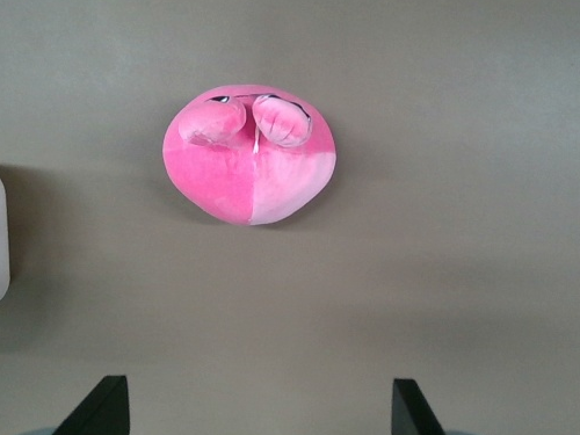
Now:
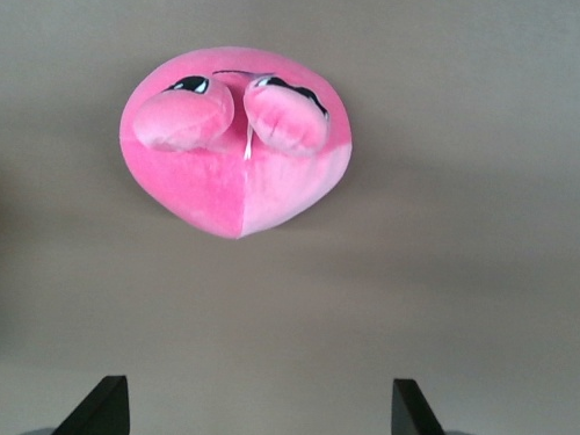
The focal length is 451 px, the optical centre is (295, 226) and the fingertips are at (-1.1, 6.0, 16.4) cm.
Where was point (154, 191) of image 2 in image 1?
[188, 188]
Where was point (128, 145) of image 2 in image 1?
[169, 155]
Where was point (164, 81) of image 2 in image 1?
[198, 102]
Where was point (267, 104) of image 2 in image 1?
[267, 108]
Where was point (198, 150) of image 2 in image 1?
[221, 148]
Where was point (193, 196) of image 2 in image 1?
[217, 185]
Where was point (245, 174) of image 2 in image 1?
[254, 163]
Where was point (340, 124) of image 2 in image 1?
[325, 136]
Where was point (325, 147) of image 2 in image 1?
[310, 144]
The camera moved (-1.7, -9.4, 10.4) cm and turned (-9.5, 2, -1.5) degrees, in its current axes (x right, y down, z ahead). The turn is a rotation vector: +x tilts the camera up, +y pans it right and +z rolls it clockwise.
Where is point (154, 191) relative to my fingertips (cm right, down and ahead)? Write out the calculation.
In image 1: (188, 188)
Lens distortion: small
Corrected for the turn = (188, 188) rotated by (9.5, -2, 1.5) degrees = (170, 107)
Parallax in y = 107 - 191 = -84 px
Pixels from centre = 107 - 226 = -119 px
Depth = (focal length × move down - pixels from centre × move ahead) / parallax = (451 × (-9.4) - (-119) × 10.4) / (-84) = (-4239.4 - (-1237.6)) / (-84) = -3001.8 / (-84) = 35.7 cm
Right of the camera = (x - centre x) × depth / focal length = (154 - 295) × 35.7 / 451 = -11.2 cm
Down from the camera = (y - centre y) × depth / focal length = (191 - 226) × 35.7 / 451 = -2.8 cm
Offset = (right, down, depth) - fingertips = (-11.2, -2.8, 35.7) - (-1.1, 6.0, 16.4) = (-10.1, -8.8, 19.3) cm
If I closed now, would that point be between the fingertips? no
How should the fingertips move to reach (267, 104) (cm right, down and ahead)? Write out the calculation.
In image 1: (267, 108)
Lens distortion: small
Corrected for the turn = (267, 108) rotated by (9.5, -2, 1.5) degrees = (253, 22)
Parallax in y = 22 - 104 = -82 px
Pixels from centre = 22 - 226 = -204 px
Depth = (focal length × move down - pixels from centre × move ahead) / parallax = (451 × (-9.4) - (-204) × 10.4) / (-82) = (-4239.4 - (-2121.6)) / (-82) = -2117.8 / (-82) = 25.8 cm
Right of the camera = (x - centre x) × depth / focal length = (267 - 295) × 25.8 / 451 = -1.6 cm
Down from the camera = (y - centre y) × depth / focal length = (104 - 226) × 25.8 / 451 = -7.0 cm
Offset = (right, down, depth) - fingertips = (-1.6, -7.0, 25.8) - (-1.1, 6.0, 16.4) = (-0.5, -13.0, 9.4) cm
If I closed now, would that point be between the fingertips? no
